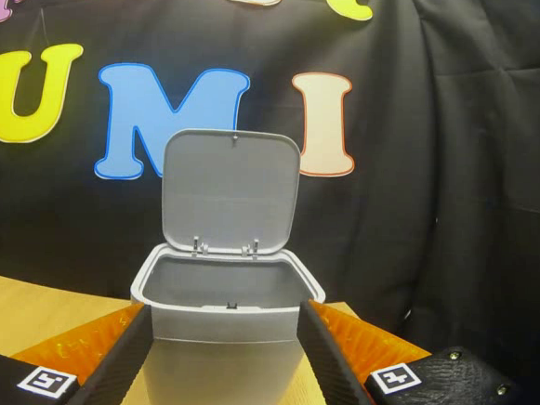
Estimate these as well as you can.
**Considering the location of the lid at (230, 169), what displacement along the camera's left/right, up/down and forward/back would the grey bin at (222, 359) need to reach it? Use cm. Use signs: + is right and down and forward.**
[1.0, -22.7, 16.1]

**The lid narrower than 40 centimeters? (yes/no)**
yes

